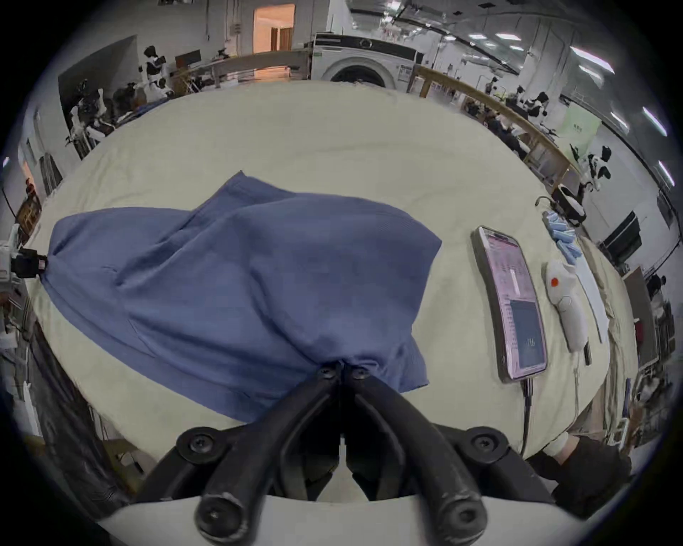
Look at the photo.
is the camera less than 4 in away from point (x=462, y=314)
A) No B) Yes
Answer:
A)
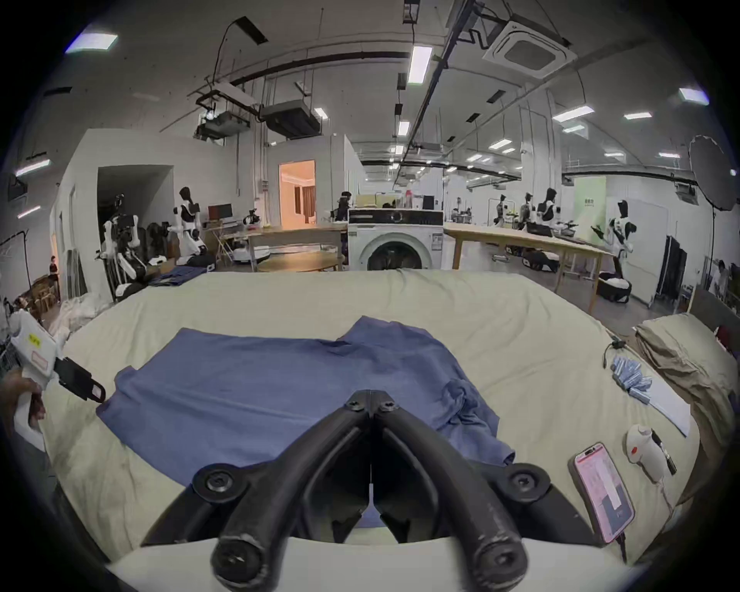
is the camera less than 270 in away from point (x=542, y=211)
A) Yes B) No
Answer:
A)
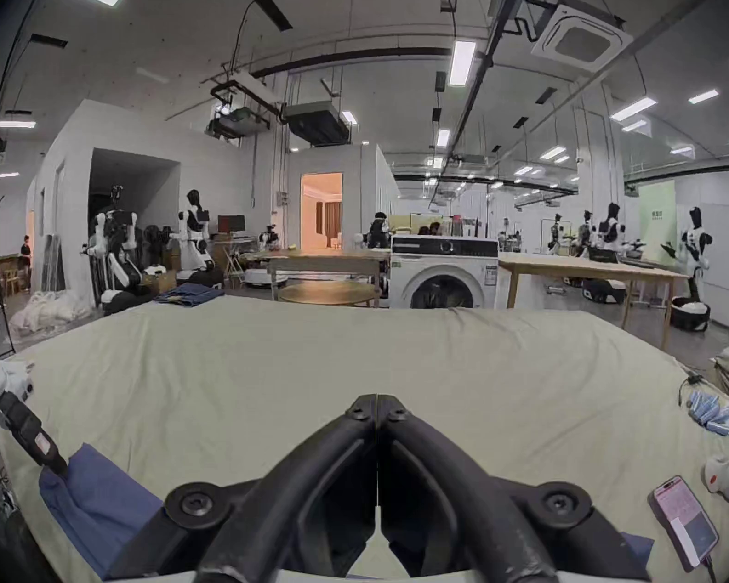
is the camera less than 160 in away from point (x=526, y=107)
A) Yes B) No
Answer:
B)
